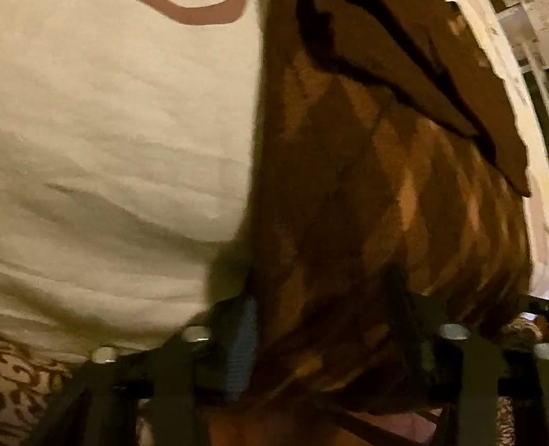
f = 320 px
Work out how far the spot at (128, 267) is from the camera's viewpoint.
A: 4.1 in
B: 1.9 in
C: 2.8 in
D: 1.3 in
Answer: C: 2.8 in
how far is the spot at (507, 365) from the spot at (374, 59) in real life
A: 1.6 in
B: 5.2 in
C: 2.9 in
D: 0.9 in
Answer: B: 5.2 in
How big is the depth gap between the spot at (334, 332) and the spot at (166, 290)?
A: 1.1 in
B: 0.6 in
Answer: A: 1.1 in
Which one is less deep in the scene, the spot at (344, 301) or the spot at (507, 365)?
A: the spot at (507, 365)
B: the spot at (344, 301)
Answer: A: the spot at (507, 365)
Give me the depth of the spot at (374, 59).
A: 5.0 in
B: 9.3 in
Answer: A: 5.0 in
